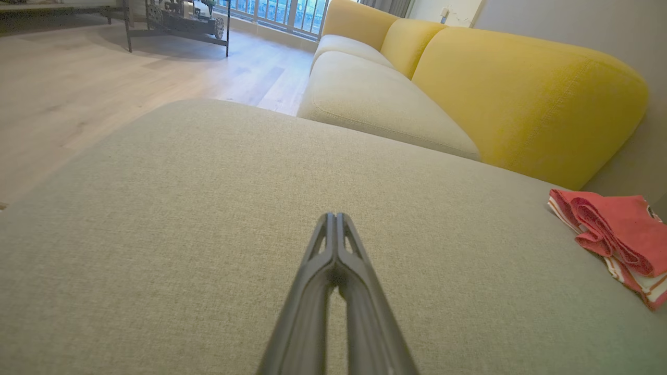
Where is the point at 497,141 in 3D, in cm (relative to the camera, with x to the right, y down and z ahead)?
(50.0, -17.6, 76.5)

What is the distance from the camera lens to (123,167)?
258mm

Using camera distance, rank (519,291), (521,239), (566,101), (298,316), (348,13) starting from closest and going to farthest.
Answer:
(298,316) → (519,291) → (521,239) → (566,101) → (348,13)

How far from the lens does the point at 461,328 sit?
0.218 metres

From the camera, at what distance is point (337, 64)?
1105mm

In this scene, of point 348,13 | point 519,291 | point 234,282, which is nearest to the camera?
point 234,282

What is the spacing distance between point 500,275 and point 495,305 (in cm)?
4.2

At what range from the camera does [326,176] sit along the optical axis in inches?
12.74

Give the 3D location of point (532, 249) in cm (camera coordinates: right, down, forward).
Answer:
(25.4, 6.4, 31.8)

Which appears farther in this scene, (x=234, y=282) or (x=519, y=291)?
(x=519, y=291)

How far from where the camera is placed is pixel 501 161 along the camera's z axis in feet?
2.471

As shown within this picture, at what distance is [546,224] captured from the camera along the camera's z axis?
376mm

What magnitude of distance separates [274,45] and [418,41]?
210.3cm

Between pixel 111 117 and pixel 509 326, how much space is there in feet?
4.388

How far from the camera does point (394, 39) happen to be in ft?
7.098

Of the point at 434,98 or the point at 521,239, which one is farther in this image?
the point at 434,98

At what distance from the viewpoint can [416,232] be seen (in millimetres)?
286

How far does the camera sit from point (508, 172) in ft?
1.755

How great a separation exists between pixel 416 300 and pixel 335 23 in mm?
2965

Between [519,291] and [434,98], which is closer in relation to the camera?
[519,291]

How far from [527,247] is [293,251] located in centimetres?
29.8

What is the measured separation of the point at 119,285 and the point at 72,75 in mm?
1599

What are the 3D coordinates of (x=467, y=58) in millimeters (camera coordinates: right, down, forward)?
(556, -588, 1042)
